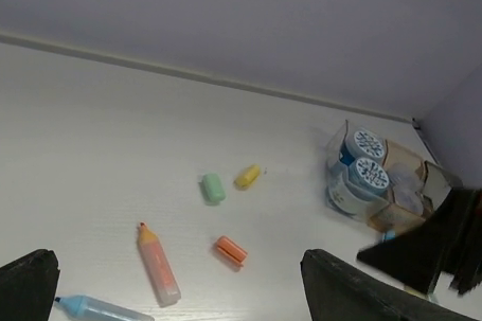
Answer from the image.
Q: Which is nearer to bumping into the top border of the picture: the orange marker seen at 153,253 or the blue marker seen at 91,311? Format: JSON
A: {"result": "the orange marker"}
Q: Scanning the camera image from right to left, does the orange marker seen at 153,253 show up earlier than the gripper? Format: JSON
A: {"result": "no"}
